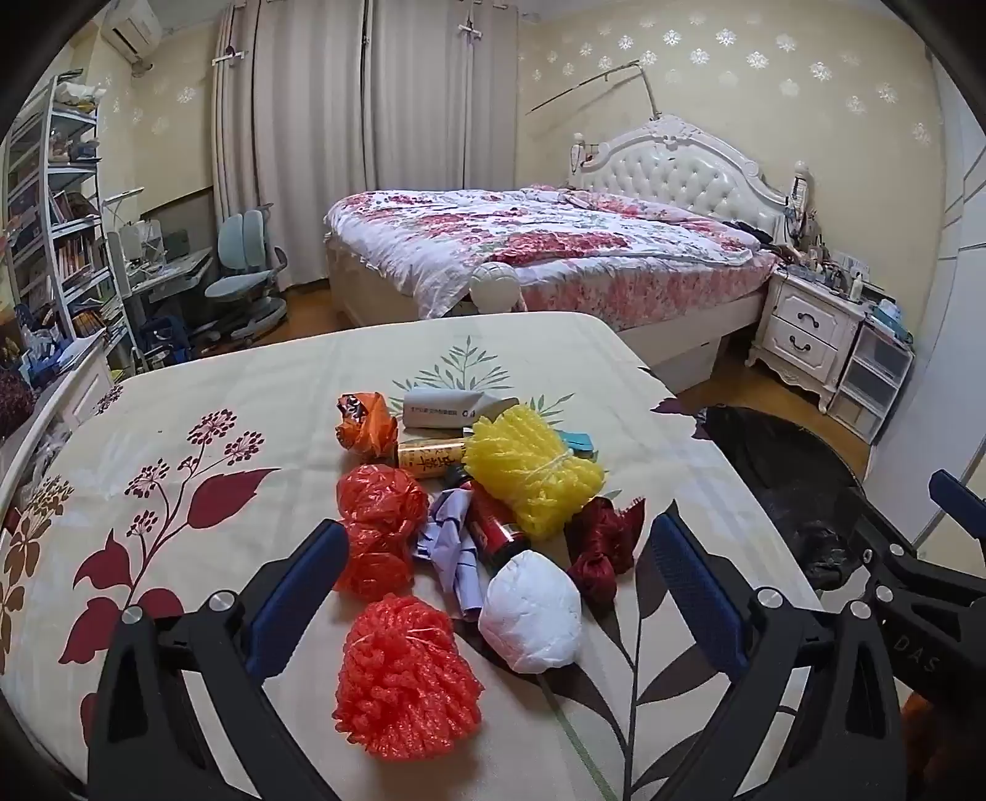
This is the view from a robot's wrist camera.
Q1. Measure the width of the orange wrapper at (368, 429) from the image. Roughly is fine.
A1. Looks like 4cm.

